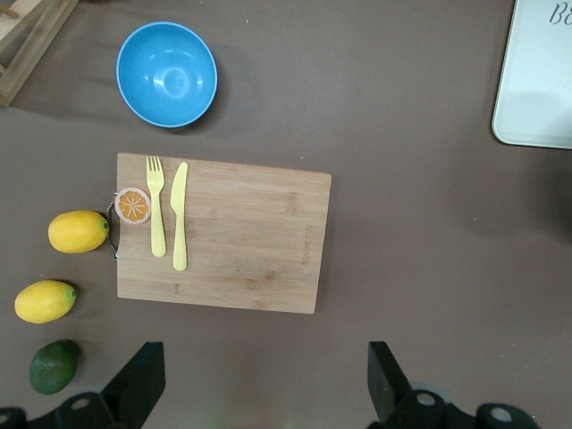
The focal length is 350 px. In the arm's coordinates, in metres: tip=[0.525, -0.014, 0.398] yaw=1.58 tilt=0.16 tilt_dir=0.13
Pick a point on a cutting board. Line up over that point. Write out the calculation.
Cutting board: pixel (255, 219)
Where the gripper would land: (277, 198)
Gap right in the picture: about -0.036 m
Gap up in the picture: about -0.033 m
Picture right, in the arm's axes = (cos(yaw), sin(yaw)) = (cos(1.58), sin(1.58)) = (-0.009, 1.000)
Picture up, in the arm's axes = (-sin(yaw), cos(yaw)) = (-1.000, -0.009)
Move = gap right * picture right + gap up * picture up = -0.036 * (-0.009, 1.000) + (-0.033) * (-1.000, -0.009) = (0.033, -0.036) m
Goal = tip + move = (0.525, -0.014) + (0.033, -0.036) = (0.558, -0.050) m
Distance to move = sqrt(0.033^2 + (-0.036)^2) = 0.049 m
Lined up before moving (within 0.02 m)? 0.049 >= 0.02, so no
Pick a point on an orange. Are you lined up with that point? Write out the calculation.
Orange: pixel (131, 200)
Where the gripper would land: (277, 198)
Gap right in the picture: about -0.226 m
Gap up in the picture: about 0.004 m
Picture right, in the arm's axes = (cos(yaw), sin(yaw)) = (cos(1.58), sin(1.58)) = (-0.009, 1.000)
Picture up, in the arm's axes = (-sin(yaw), cos(yaw)) = (-1.000, -0.009)
Move = gap right * picture right + gap up * picture up = -0.226 * (-0.009, 1.000) + 0.004 * (-1.000, -0.009) = (-0.002, -0.226) m
Goal = tip + move = (0.525, -0.014) + (-0.002, -0.226) = (0.523, -0.240) m
Distance to move = sqrt((-0.002)^2 + (-0.226)^2) = 0.226 m
Lined up (within 0.02 m)? 0.226 >= 0.02, so no
